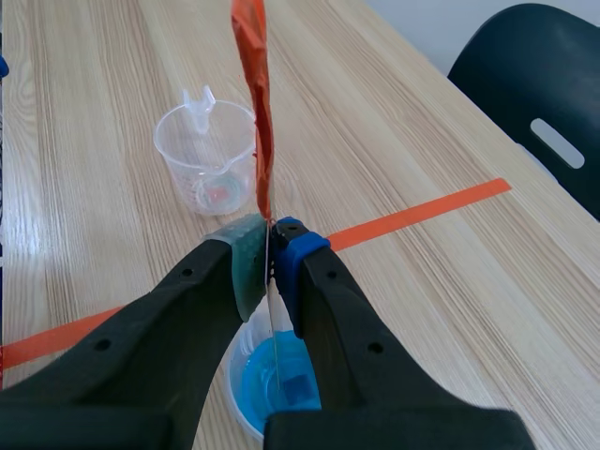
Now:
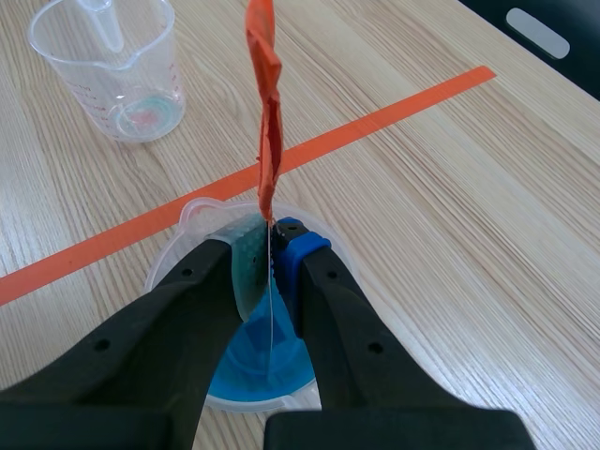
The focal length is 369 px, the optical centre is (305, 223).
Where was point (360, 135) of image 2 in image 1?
[389, 229]
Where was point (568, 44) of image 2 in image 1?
[583, 157]
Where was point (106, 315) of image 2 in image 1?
hidden
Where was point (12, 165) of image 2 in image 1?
[114, 220]
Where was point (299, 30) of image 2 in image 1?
[349, 129]
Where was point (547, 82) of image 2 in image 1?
[555, 200]
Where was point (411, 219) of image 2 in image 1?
[423, 309]
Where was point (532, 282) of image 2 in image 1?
[519, 378]
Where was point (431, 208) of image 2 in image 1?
[442, 301]
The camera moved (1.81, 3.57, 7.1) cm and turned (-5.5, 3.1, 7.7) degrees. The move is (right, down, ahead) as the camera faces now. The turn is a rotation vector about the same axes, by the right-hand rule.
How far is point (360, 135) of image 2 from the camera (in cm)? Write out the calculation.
Same point in image 1: (389, 229)
Lens distortion: small
Without the rotation = (389, 229) rotated by (5.5, -3.1, -7.7) degrees = (366, 184)
Shift in y = 184 − 135 = 49 px
Pixels from centre = 184 − 223 = -39 px
Depth = (focal length × move down − pixels from centre × move ahead) / shift = (369 × 3.57 − (-39) × 7.1) / 49 = (1317.33 − (-276.9)) / 49 = 1594.23 / 49 = 32.5 cm
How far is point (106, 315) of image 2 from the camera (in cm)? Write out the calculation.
Same point in image 1: hidden, so can't triangulate
Depth ≈ 23.6 cm
